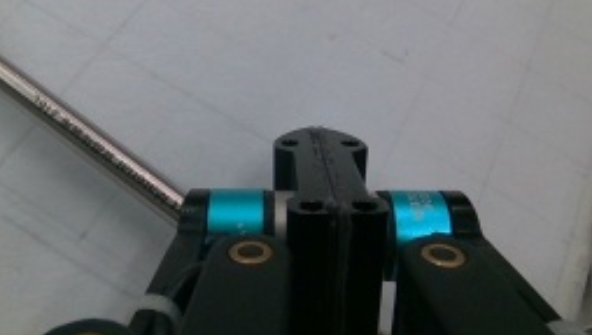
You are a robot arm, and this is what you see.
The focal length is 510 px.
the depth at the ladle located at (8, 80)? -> around 104 mm
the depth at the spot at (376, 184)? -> around 117 mm
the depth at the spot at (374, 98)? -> around 127 mm
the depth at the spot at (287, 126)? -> around 119 mm
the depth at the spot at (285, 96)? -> around 122 mm
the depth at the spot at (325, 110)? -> around 123 mm
